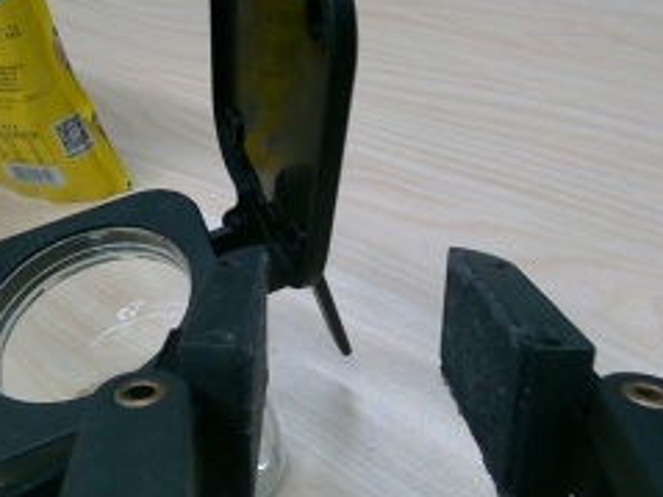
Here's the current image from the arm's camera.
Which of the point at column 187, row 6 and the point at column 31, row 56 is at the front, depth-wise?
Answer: point at column 31, row 56
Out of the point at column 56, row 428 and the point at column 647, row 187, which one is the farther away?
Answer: point at column 647, row 187
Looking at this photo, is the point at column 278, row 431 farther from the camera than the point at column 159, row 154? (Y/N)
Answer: N
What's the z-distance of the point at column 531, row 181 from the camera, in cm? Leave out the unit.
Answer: 29
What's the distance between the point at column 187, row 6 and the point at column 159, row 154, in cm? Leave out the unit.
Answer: 18
